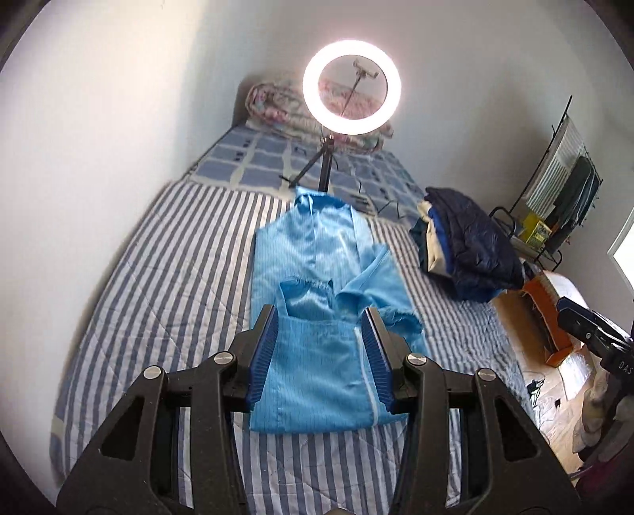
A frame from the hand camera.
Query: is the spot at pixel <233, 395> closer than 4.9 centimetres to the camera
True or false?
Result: false
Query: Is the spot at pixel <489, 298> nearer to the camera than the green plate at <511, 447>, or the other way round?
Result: green plate not found
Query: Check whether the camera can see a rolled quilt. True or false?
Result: true
